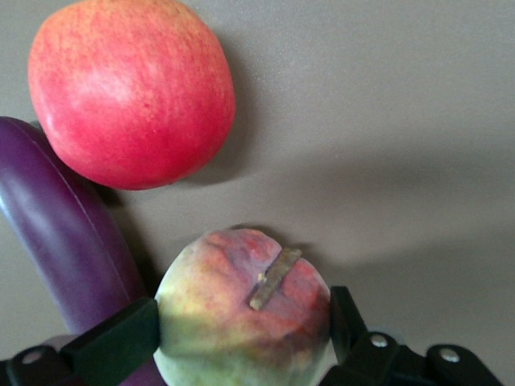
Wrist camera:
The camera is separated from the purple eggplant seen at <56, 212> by 6 inches.
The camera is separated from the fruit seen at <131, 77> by 5 inches.
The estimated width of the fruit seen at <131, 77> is 3 inches.
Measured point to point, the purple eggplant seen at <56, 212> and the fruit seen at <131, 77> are 3 inches apart.
